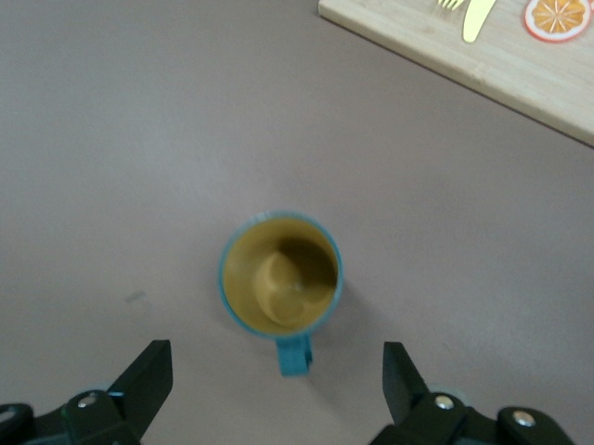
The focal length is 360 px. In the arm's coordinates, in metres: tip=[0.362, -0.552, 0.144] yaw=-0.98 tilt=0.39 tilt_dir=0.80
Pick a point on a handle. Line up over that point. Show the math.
Handle: at (293, 349)
Going straight down, the gripper lands at: (293, 354)
Error right in the picture ~ 0.001 m
Error up in the picture ~ 0.003 m
Picture right, in the arm's axes = (cos(yaw), sin(yaw)) = (cos(-0.98), sin(-0.98)) = (0.557, -0.830)
Picture up, in the arm's axes = (-sin(yaw), cos(yaw)) = (0.830, 0.557)
Move = error right * picture right + error up * picture up = 0.001 * (0.557, -0.830) + 0.003 * (0.830, 0.557) = (0.003, 0.001) m
New position = tip + move = (0.362, -0.552) + (0.003, 0.001) = (0.365, -0.551) m
Length of the move = sqrt(0.003**2 + 0.001**2) = 0.003 m
Lined up before the move (within 0.02 m)? 0.003 < 0.02, so yes
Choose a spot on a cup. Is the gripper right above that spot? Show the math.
Cup: at (281, 264)
Going straight down, the gripper lands at: (293, 354)
Error right in the picture ~ -0.019 m
Error up in the picture ~ 0.074 m
Picture right, in the arm's axes = (cos(yaw), sin(yaw)) = (cos(-0.98), sin(-0.98)) = (0.557, -0.830)
Picture up, in the arm's axes = (-sin(yaw), cos(yaw)) = (0.830, 0.557)
Move = error right * picture right + error up * picture up = -0.019 * (0.557, -0.830) + 0.074 * (0.830, 0.557) = (0.051, 0.057) m
New position = tip + move = (0.362, -0.552) + (0.051, 0.057) = (0.413, -0.495) m
Length of the move = sqrt(0.051**2 + 0.057**2) = 0.076 m
Lined up (within 0.02 m)? 0.076 >= 0.02, so no
